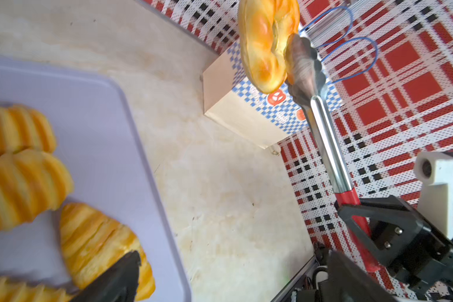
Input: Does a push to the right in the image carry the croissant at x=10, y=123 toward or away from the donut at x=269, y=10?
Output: toward
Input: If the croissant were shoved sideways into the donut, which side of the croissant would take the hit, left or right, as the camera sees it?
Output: right
